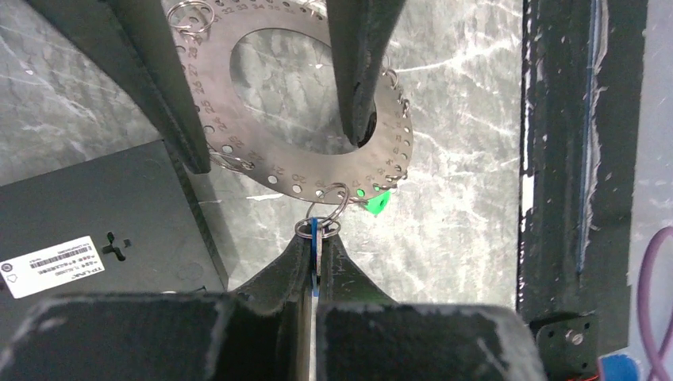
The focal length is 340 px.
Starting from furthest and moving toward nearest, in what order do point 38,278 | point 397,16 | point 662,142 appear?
point 662,142 > point 38,278 > point 397,16

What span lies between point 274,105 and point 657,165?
34.9cm

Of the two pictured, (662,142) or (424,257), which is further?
(662,142)

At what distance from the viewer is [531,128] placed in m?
0.277

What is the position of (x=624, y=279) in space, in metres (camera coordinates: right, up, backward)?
(0.275, -0.083, -0.322)

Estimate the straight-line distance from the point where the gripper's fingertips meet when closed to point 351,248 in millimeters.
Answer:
108

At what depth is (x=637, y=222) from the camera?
31.6 cm

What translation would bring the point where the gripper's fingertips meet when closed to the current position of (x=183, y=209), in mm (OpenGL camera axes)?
(-81, 7, -47)

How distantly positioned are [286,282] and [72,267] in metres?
0.169

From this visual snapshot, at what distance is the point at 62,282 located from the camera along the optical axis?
187mm

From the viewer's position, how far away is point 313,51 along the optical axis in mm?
227

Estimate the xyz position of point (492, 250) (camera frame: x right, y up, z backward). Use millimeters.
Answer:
(131, -48, -285)

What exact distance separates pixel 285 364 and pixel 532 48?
0.301m

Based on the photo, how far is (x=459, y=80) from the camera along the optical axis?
0.837 ft

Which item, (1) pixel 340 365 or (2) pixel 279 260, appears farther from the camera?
(2) pixel 279 260

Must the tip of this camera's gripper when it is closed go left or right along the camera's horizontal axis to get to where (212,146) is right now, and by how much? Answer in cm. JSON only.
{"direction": "left", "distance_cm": 4.7}

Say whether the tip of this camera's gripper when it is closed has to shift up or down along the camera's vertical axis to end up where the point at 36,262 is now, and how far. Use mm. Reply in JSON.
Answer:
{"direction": "down", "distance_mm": 20}

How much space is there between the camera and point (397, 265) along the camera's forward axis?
0.265 m

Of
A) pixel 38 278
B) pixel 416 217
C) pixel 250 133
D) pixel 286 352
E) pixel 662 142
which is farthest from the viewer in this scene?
pixel 662 142

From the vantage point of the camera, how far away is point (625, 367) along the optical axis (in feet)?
1.115

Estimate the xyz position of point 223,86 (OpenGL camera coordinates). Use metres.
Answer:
(-0.053, 0.050, -0.162)

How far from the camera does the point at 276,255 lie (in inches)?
9.46

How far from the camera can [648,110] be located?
30.0 centimetres

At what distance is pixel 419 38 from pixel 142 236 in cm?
22.2

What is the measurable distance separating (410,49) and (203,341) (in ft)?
0.819

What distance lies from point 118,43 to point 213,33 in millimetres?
111
